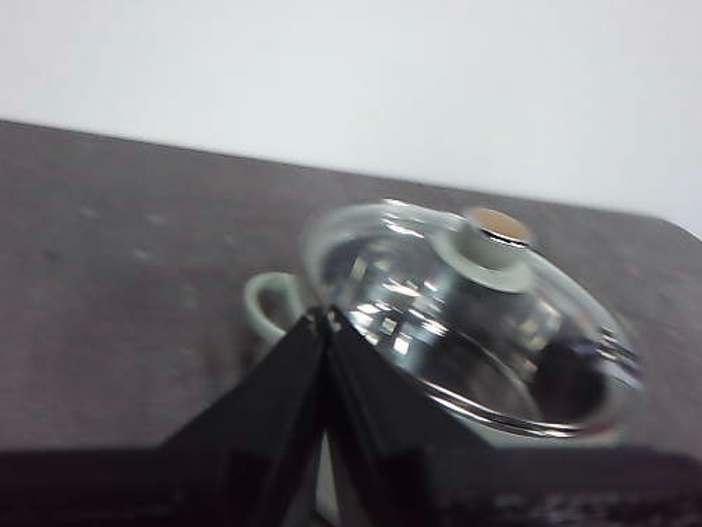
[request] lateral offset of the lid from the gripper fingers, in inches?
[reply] right by 3.4 inches
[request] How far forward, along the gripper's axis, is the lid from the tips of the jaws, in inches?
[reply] 10.6 inches
